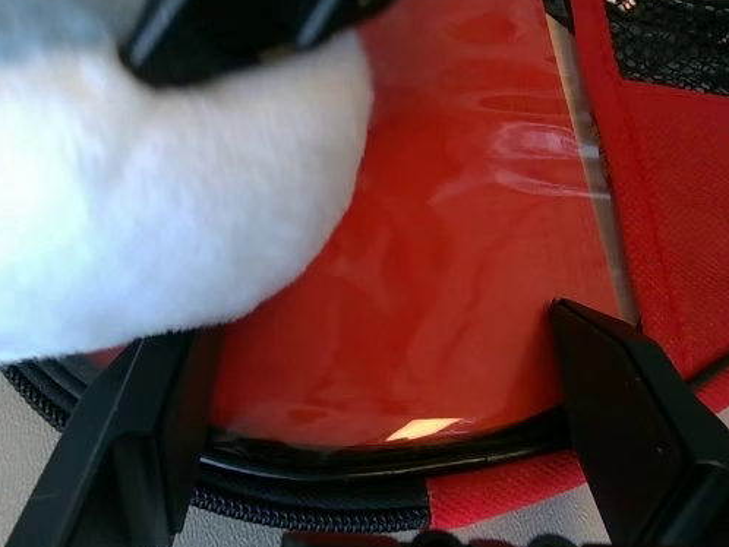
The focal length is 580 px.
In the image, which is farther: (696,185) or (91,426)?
(696,185)

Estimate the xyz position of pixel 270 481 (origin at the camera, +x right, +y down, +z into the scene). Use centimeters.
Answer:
(-1.8, 3.9, 10.8)

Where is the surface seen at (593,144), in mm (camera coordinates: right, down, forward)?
(59, -33, 151)

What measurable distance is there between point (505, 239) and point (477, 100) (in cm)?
3.9

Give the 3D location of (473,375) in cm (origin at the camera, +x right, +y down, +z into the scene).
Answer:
(2.2, 2.1, 12.0)

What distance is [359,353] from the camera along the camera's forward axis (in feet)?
0.39

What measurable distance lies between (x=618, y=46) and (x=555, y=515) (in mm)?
130

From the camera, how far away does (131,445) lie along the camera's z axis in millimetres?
75

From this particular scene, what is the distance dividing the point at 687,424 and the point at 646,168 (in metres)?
0.09

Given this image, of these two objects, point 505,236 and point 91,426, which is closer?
point 91,426

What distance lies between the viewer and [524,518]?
12.8 centimetres

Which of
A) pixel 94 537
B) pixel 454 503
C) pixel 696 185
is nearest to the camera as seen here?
pixel 94 537

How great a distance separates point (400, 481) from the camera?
110 mm

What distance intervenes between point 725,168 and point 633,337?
0.09 metres

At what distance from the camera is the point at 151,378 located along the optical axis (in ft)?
0.28

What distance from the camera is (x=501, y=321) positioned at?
0.415ft

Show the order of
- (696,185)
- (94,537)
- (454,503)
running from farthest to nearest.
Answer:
1. (696,185)
2. (454,503)
3. (94,537)

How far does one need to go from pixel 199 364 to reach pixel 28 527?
0.04 m

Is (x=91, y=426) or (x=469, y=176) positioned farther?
(x=469, y=176)

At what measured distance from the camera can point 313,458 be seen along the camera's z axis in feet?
0.36

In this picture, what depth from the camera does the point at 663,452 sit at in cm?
8.3

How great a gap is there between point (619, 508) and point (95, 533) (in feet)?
0.26

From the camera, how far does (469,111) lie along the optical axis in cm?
14.6
